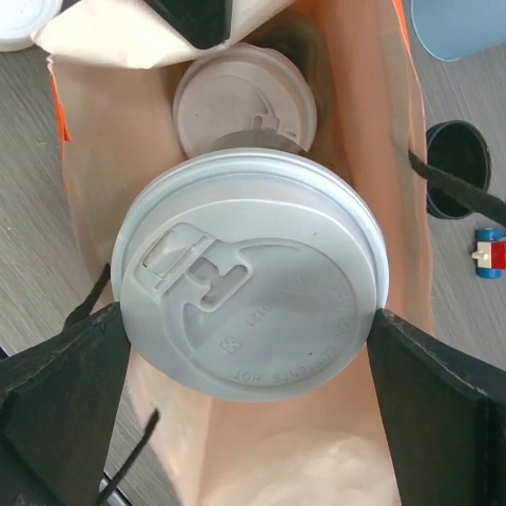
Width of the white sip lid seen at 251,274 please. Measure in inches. The white sip lid seen at 251,274: about 3.2 in.
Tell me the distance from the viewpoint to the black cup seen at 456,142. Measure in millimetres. That's 436 mm.
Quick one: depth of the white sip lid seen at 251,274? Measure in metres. Looks like 0.132 m.
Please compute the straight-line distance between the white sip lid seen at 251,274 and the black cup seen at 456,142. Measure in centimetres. Around 37.9 cm, point to point.
